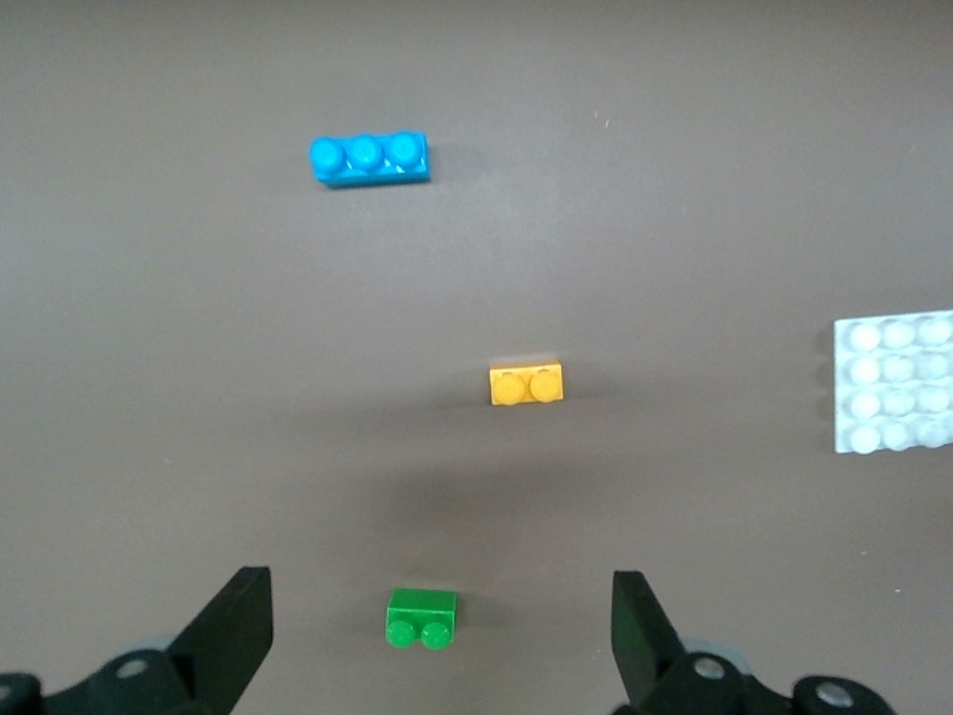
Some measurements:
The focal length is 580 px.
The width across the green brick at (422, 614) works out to 44 mm.
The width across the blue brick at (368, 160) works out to 43 mm.
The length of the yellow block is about 62 mm.
